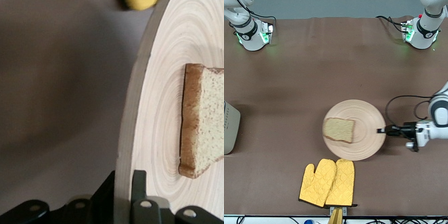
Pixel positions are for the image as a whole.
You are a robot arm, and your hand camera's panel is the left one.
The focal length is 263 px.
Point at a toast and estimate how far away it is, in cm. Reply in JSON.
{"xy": [217, 117], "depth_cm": 28.5}
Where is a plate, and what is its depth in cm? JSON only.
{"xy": [159, 86], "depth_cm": 20.5}
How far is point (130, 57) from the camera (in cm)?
33.2
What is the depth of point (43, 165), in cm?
22.3
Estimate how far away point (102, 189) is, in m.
0.137
